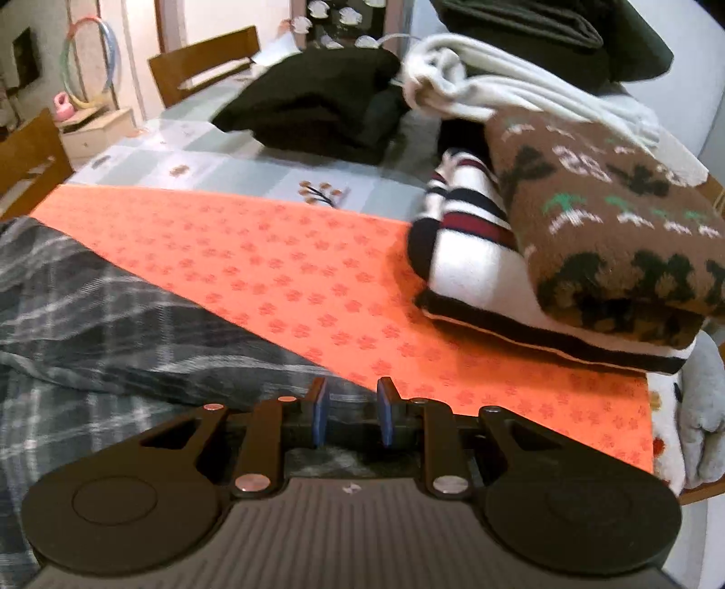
Operator: Which is further off, the brown sweater at column 590, row 236 or the orange patterned mat at column 316, row 272?
Robot: the orange patterned mat
Operator: Check which of the black garment at column 316, row 103 and the dark grey plaid garment at column 113, row 317 is farther from the camera.
Robot: the black garment
Operator: Work out how far the spot at column 142, row 339 is from the camera's viewpoint. Don't use digits.
Robot: nineteen centimetres
Operator: Which is the closer of the two, the spot at column 146, row 109 or the spot at column 400, row 214?
Robot: the spot at column 400, row 214
Operator: The spot at column 158, row 334 closer than 14 centimetres to the lens?
Robot: no
